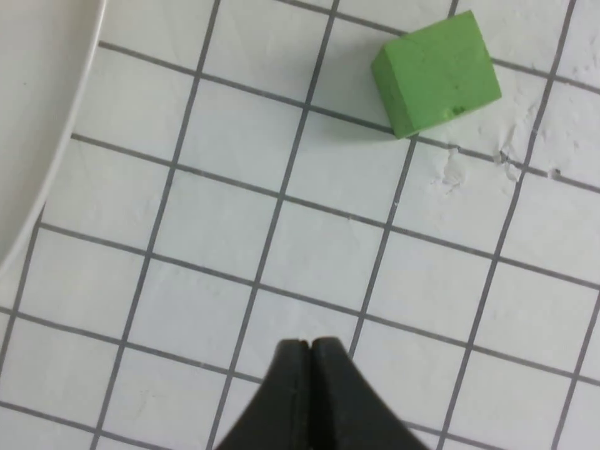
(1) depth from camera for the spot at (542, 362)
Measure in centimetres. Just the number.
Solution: 25.2
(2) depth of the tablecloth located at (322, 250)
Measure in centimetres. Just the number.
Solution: 24.9
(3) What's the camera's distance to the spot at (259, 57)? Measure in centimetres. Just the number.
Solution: 24.8
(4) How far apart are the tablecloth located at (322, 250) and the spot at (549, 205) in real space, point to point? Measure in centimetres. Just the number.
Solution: 10.0
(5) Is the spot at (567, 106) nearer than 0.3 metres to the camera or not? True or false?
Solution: True
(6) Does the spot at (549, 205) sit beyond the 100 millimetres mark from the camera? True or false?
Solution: True
